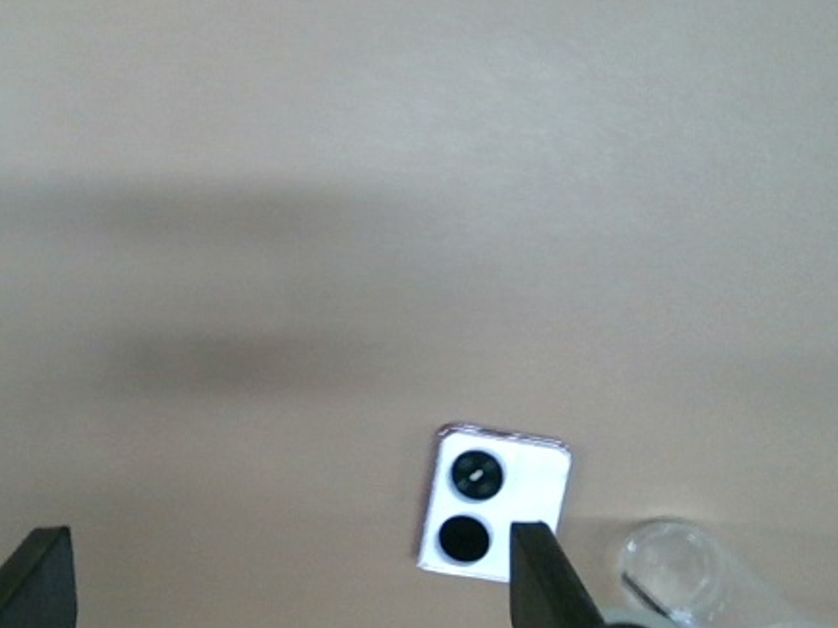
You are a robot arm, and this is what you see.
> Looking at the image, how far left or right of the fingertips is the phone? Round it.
Roughly 10 cm right for the phone.
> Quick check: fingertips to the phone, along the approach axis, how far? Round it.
Close to 25 cm.
